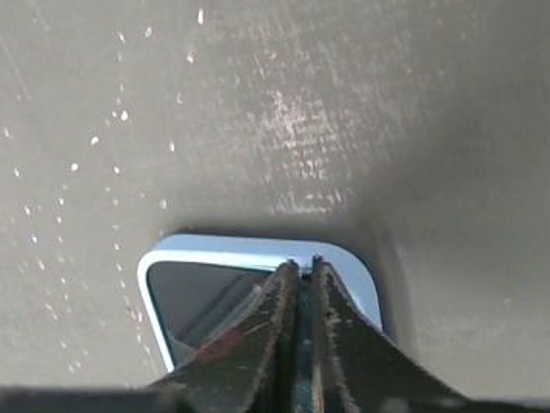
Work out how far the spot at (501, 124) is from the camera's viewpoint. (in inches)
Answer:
Roughly 5.0 inches
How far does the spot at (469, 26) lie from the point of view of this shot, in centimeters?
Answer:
Roughly 12.1 centimeters
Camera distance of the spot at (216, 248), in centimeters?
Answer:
Roughly 17.0 centimeters
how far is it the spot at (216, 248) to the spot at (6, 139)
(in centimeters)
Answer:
Roughly 9.5 centimeters
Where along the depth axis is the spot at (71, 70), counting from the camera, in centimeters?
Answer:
Roughly 18.5 centimeters
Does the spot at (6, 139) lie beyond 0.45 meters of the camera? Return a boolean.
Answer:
False
